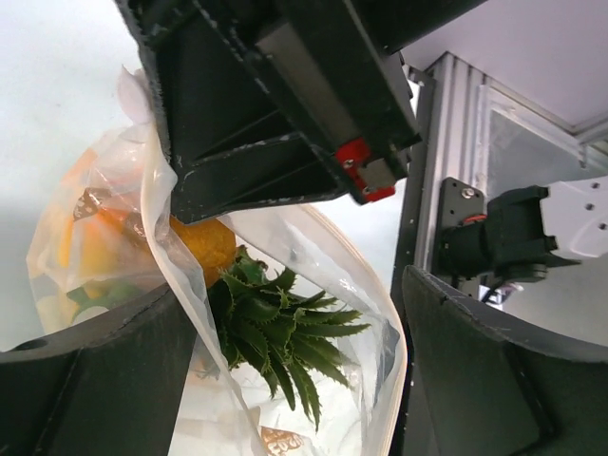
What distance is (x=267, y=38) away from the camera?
76 millimetres

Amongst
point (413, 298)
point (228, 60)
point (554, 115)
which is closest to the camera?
point (228, 60)

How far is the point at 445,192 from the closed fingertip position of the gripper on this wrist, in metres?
0.377

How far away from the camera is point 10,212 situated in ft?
0.967

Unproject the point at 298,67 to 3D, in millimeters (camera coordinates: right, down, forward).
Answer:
(-2, -34, 79)

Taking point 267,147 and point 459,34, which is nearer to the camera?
point 267,147

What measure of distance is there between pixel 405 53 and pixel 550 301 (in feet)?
1.393

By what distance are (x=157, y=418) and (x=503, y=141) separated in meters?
0.602

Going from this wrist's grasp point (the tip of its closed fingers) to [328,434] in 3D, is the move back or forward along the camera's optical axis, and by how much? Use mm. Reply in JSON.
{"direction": "forward", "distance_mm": 202}

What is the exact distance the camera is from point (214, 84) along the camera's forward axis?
9.8 centimetres

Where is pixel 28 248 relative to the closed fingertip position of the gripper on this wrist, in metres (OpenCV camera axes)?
(-0.221, 0.000, 0.143)

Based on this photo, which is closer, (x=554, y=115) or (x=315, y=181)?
(x=315, y=181)

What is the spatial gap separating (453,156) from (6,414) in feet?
1.755

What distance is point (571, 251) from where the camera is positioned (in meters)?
0.310

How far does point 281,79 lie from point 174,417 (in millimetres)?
107

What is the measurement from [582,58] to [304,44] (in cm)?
62.9

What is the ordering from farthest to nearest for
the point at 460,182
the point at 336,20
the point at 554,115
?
1. the point at 554,115
2. the point at 460,182
3. the point at 336,20

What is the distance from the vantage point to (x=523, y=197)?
13.70 inches

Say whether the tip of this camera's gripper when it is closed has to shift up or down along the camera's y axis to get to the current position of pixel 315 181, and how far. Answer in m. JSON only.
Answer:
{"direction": "up", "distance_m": 0.031}

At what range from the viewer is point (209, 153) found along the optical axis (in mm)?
117

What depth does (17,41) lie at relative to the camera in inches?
13.00

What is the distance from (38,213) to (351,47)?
0.328m

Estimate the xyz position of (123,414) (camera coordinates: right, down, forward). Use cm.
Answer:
(-4.2, 4.4, 8.4)

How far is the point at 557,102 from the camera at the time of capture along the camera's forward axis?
1.946 feet

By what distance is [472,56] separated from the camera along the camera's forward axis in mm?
560

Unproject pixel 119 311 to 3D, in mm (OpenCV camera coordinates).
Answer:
(-49, 22, 96)
